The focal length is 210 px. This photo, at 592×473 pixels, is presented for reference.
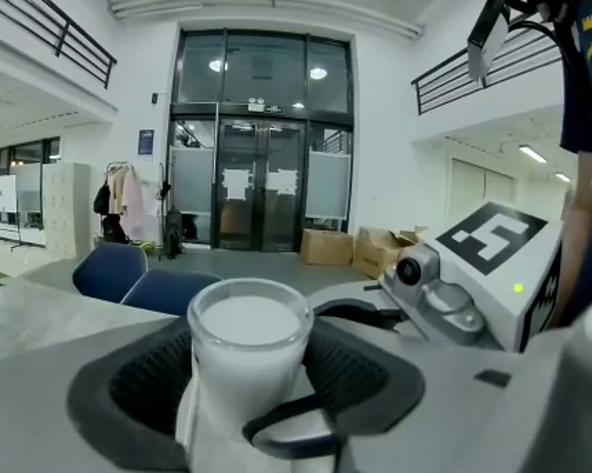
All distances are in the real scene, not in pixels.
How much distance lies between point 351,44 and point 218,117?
323.9 centimetres

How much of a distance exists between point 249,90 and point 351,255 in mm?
3619

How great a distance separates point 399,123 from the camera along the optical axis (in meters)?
3.783

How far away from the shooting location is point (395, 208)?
4103 millimetres

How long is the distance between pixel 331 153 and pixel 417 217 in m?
2.223

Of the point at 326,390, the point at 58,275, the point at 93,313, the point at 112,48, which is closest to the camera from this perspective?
the point at 326,390

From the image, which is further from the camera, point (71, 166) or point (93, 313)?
point (71, 166)

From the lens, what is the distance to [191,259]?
3089 mm

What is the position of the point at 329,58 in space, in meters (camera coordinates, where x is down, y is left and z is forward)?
(-3.641, -0.863, 3.546)

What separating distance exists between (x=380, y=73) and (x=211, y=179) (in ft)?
13.086

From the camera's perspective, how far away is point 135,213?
275.3 cm

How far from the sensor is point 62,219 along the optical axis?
229.2cm

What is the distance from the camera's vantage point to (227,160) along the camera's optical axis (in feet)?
11.539

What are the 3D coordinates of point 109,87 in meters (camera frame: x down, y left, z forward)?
(-2.851, 3.387, 2.363)

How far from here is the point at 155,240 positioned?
9.922ft

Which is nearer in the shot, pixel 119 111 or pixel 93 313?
pixel 93 313

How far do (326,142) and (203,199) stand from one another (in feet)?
8.565

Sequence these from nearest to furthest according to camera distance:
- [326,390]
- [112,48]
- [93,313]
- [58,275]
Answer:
1. [326,390]
2. [93,313]
3. [58,275]
4. [112,48]

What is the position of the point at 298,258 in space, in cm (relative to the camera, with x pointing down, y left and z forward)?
(40.6, -5.6, 386.6)

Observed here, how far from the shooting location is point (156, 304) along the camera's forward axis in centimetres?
56.6

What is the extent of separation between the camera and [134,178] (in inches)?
102.88

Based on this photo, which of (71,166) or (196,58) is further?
(196,58)

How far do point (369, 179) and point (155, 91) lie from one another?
4.301m
